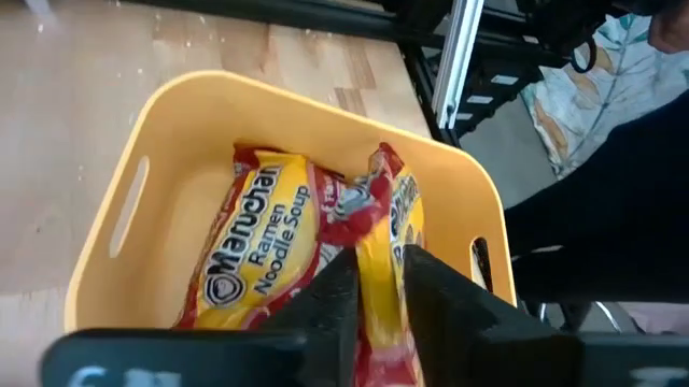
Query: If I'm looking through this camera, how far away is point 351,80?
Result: 12.8 in.
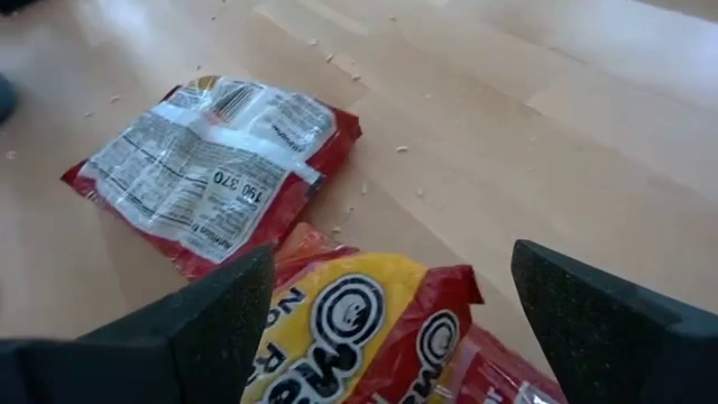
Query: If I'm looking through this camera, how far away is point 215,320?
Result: 2.9 in.
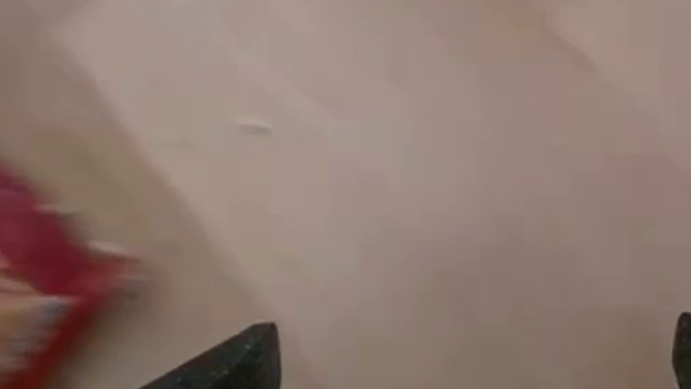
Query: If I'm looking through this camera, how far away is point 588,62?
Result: 5.5 in.
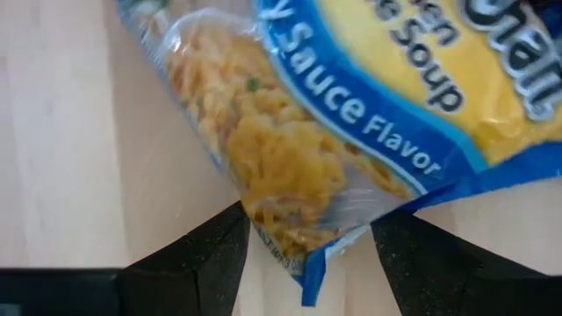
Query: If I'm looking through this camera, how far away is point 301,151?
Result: 3.4 in.
